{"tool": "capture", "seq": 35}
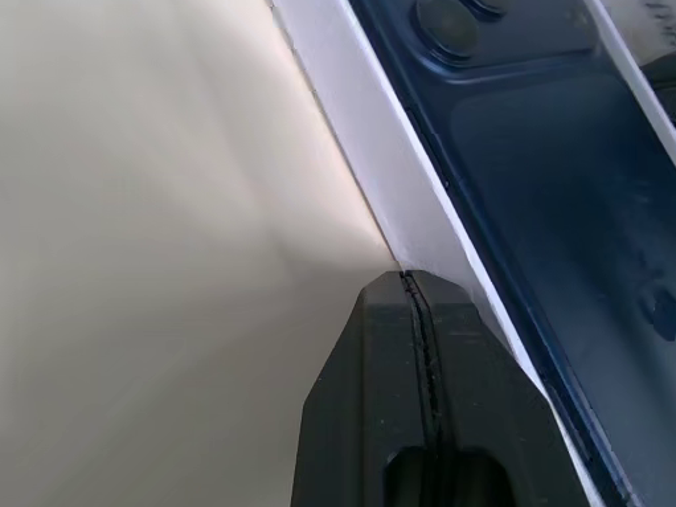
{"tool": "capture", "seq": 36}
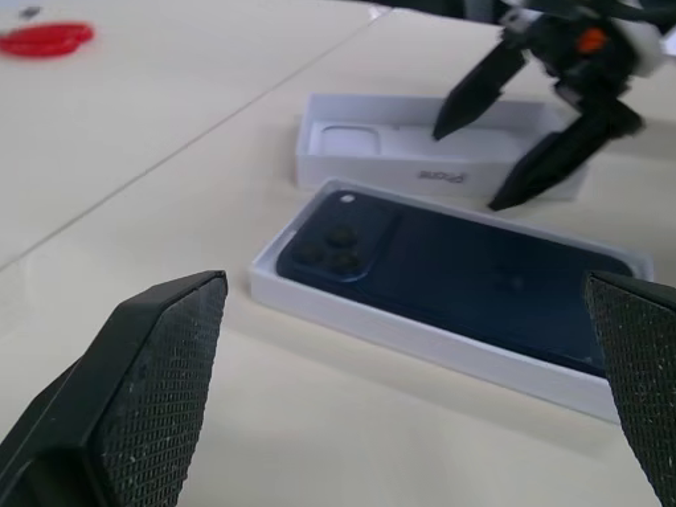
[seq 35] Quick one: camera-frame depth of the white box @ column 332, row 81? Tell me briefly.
That's 10.8 cm.
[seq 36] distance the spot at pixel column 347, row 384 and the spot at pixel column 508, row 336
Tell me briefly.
approx 6.7 cm
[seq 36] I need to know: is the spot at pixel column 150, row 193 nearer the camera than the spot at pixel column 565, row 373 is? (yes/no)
No
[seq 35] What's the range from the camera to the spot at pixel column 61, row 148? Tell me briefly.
I'd say 9.3 cm.
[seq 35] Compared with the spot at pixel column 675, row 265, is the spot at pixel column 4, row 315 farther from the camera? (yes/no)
No
